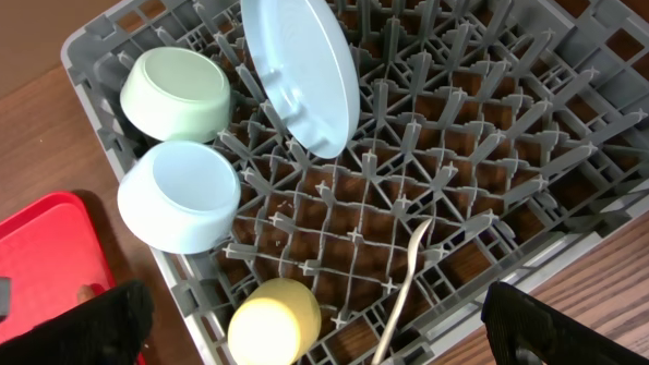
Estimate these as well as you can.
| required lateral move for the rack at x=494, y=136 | right |
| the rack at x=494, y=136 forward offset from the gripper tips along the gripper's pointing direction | 9.1 inches |
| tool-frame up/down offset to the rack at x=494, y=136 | 1.4 inches down |
